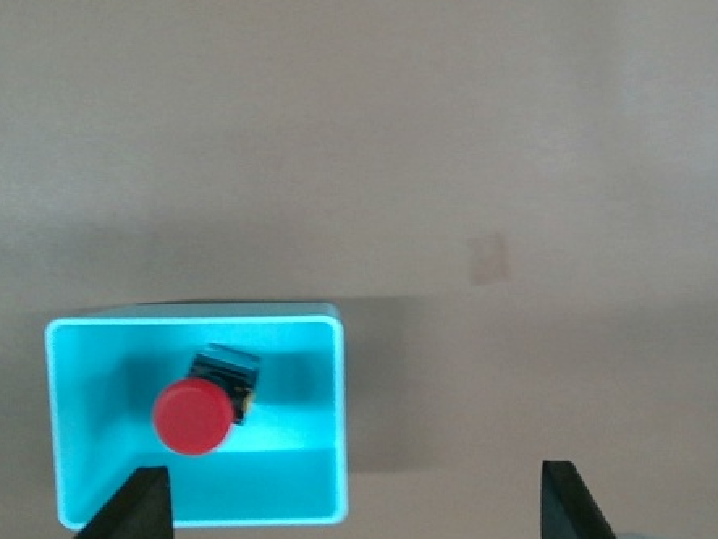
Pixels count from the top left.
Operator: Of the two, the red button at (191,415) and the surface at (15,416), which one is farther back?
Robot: surface at (15,416)
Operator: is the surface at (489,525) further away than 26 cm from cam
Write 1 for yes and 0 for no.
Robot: 1
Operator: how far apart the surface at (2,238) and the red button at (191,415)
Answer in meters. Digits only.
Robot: 0.171
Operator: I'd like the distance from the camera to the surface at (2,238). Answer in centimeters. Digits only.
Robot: 37.8
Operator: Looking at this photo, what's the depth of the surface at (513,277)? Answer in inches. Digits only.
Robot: 14.7
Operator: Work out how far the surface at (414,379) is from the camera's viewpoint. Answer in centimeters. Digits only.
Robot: 38.4
